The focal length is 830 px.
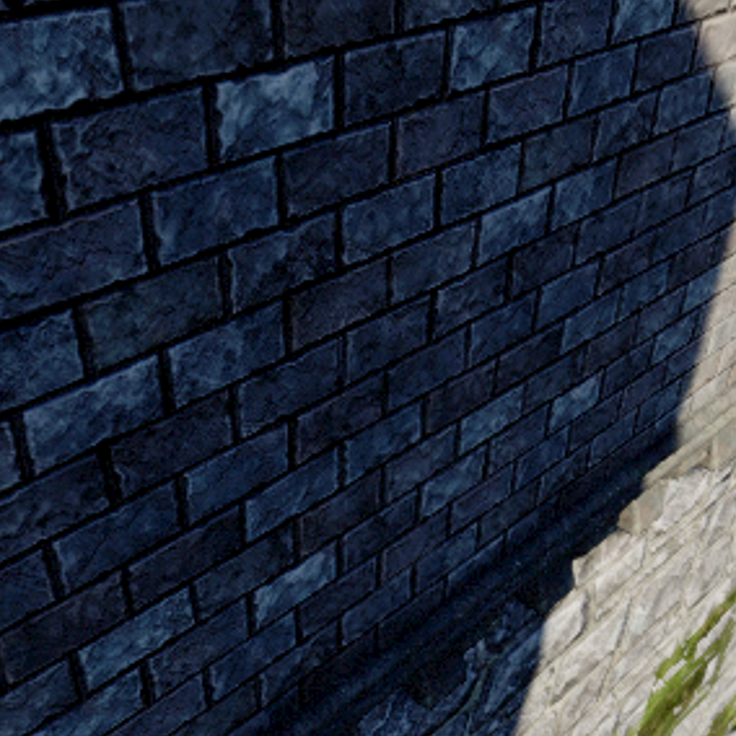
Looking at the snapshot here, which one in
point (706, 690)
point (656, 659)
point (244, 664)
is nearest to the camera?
point (244, 664)

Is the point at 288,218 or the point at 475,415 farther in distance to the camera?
the point at 475,415

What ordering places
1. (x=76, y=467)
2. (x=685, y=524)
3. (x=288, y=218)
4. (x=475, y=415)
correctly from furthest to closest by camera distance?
(x=685, y=524)
(x=475, y=415)
(x=288, y=218)
(x=76, y=467)

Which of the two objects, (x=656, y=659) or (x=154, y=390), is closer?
(x=154, y=390)

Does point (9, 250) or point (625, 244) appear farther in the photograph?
point (625, 244)

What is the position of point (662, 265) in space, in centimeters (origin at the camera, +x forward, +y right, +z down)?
(362, 116, -42)

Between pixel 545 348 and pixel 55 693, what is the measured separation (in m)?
2.05

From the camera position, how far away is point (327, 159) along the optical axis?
202 cm

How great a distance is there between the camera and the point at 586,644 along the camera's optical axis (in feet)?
21.7

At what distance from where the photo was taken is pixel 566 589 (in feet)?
17.2

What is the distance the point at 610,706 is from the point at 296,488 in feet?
20.9

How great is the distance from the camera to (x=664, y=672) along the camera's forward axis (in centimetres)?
865

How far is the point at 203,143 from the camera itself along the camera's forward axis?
173cm

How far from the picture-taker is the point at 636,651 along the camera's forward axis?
7.64 meters

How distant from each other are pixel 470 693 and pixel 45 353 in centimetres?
447

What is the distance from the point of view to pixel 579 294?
3208 mm

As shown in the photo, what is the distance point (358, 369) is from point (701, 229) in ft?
6.58

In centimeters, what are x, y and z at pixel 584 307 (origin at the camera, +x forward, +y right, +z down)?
(328, 78, -23)

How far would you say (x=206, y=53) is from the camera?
1.65 meters

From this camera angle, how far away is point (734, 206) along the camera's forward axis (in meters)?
3.90

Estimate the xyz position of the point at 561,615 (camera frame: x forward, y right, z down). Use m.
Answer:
(5.97, 1.26, 1.69)

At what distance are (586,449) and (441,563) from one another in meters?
0.94

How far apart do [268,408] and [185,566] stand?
491 mm
